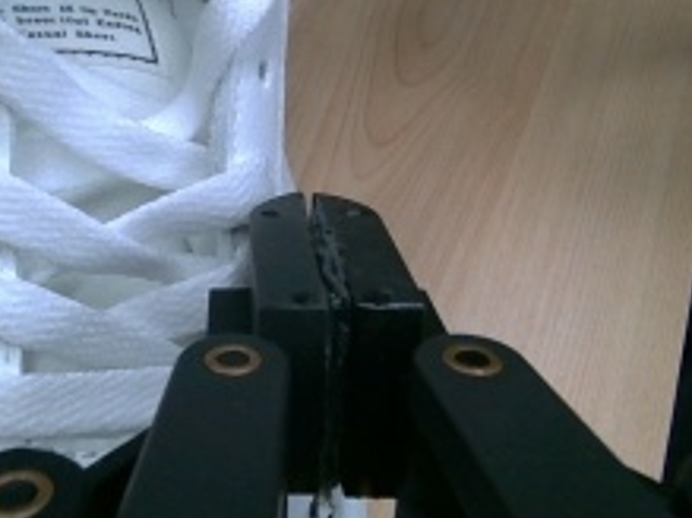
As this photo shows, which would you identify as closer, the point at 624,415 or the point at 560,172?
the point at 624,415

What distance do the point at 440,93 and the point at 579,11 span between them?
0.093 m

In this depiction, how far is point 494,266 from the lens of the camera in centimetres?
22.8

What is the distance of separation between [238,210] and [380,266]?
0.027 meters

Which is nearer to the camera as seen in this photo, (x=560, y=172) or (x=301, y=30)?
(x=301, y=30)

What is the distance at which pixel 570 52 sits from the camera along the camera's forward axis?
11.22 inches

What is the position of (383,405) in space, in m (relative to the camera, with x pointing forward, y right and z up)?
(0.084, 0.004, -0.017)

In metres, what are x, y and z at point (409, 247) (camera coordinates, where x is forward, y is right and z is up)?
(0.216, 0.018, 0.003)

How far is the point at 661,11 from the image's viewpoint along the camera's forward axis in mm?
323

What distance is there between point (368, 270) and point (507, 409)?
1.06 inches

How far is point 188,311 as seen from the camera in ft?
0.324

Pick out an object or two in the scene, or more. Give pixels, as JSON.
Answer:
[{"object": "white flat laces", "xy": [45, 219]}]

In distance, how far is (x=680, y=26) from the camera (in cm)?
32.5

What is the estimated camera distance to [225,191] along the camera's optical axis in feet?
0.335

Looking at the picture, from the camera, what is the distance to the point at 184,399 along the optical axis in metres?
0.066

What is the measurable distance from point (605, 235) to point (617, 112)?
5.9 cm

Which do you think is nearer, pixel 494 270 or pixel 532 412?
pixel 532 412

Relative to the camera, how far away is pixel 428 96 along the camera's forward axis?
0.243 metres
